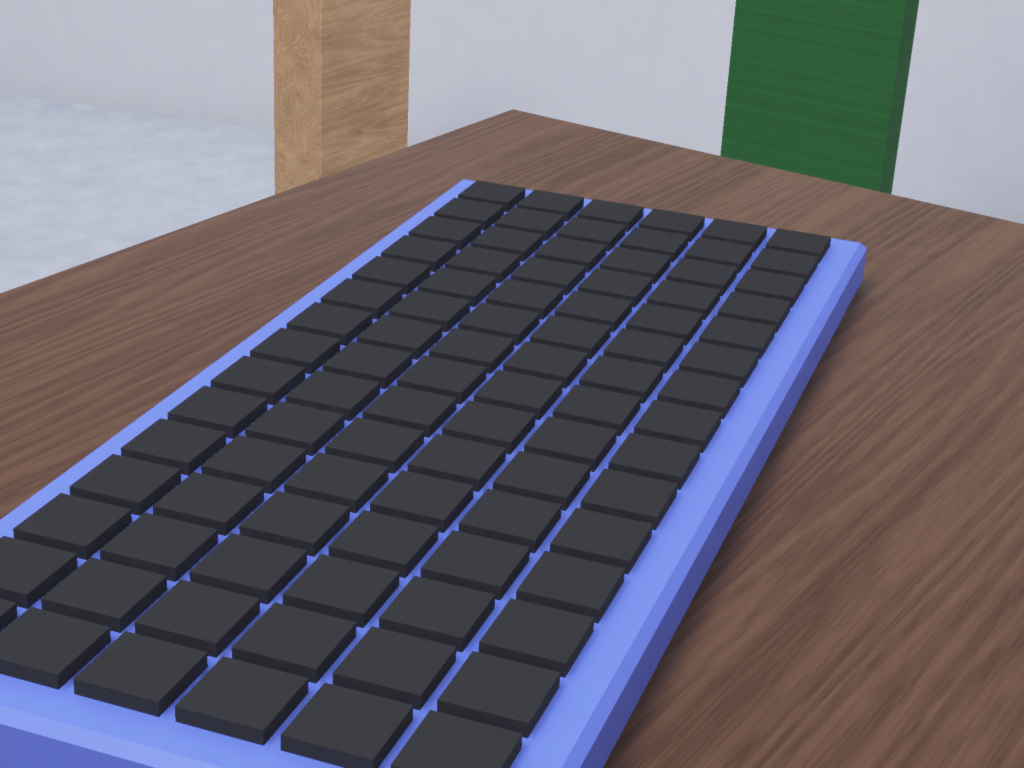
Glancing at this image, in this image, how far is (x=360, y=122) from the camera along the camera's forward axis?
2.623 metres

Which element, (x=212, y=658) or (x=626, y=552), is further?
(x=626, y=552)

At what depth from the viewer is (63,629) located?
300 millimetres

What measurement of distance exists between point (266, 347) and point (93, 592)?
11.4 centimetres

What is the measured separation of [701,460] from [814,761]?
3.52 inches

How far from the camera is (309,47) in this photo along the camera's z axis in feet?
8.241

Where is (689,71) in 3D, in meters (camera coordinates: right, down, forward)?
(0.362, -0.638, 3.550)

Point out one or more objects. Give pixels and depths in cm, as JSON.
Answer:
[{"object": "keyboard", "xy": [420, 499], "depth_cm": 34.9}]

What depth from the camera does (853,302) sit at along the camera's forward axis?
508 mm

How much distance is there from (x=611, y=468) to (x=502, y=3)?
3341 millimetres

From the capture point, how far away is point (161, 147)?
12.170 feet

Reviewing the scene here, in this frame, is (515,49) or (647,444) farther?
(515,49)

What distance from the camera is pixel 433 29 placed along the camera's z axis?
367.5cm

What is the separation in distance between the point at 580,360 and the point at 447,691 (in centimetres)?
14.3

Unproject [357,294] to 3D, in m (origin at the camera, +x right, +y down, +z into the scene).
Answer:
(-0.040, -0.023, 0.449)

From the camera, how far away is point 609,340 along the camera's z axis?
17.18 inches

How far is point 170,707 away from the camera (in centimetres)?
28.6
